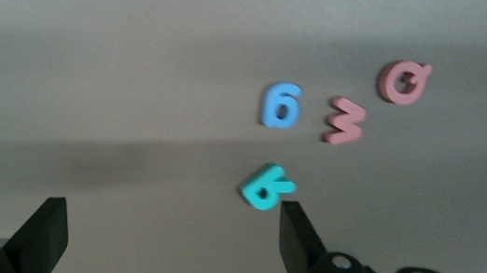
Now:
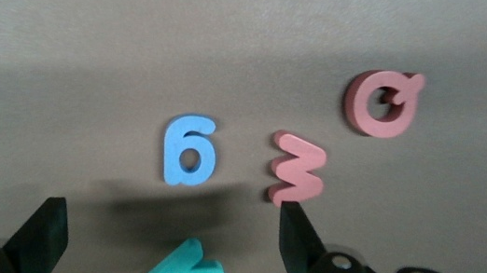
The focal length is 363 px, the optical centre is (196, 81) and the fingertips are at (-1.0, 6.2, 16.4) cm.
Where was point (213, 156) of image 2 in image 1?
[297, 110]
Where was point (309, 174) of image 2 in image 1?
[353, 125]
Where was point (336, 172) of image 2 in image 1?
[371, 125]
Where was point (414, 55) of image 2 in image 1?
[424, 49]
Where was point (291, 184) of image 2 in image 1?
[342, 130]
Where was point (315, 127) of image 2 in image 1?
[359, 94]
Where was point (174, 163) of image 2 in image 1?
[271, 112]
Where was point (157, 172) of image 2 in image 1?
[257, 118]
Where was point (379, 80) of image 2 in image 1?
[403, 67]
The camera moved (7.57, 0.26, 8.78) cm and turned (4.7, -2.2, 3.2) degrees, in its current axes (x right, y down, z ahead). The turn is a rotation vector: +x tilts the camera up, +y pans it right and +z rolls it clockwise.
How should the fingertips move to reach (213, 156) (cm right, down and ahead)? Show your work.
Match in image 1: (297, 110)
Lens distortion: small
With the camera's turn undone = (297, 110) rotated by (-4.7, 2.2, -3.2) degrees = (316, 135)
Shift in x = 316 - 213 = 103 px
Pixels from centre = 316 - 196 = 120 px
Depth = (focal length * move right - pixels from centre * move ahead) / shift = (363 * 7.57 - 120 * 8.78) / 103 = (2747.91 - 1053.6) / 103 = 1694.31 / 103 = 16.4 cm
Right of the camera = (x - centre x) * depth / focal length = (213 - 196) * 16.4 / 363 = 0.8 cm
Down from the camera = (y - centre y) * depth / focal length = (156 - 81) * 16.4 / 363 = 3.4 cm
Offset = (right, down, depth) - fingertips = (0.8, 3.4, 16.4) - (-1.0, 6.2, 16.4) = (1.8, -2.8, 0.0) cm
Would closing now pinch that exact spot? no
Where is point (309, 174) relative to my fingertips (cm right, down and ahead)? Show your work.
Match in image 1: (353, 125)
Lens distortion: small
With the camera's turn undone = (353, 125) rotated by (-4.7, 2.2, -3.2) degrees = (375, 147)
Shift in x = 375 - 309 = 66 px
Pixels from centre = 375 - 196 = 179 px
Depth = (focal length * move right - pixels from centre * move ahead) / shift = (363 * 7.57 - 179 * 8.78) / 66 = (2747.91 - 1571.62) / 66 = 1176.29 / 66 = 17.8 cm
Right of the camera = (x - centre x) * depth / focal length = (309 - 196) * 17.8 / 363 = 5.5 cm
Down from the camera = (y - centre y) * depth / focal length = (174 - 81) * 17.8 / 363 = 4.6 cm
Offset = (right, down, depth) - fingertips = (5.5, 4.6, 17.8) - (-1.0, 6.2, 16.4) = (6.5, -1.6, 1.4) cm
Would closing now pinch that exact spot? no
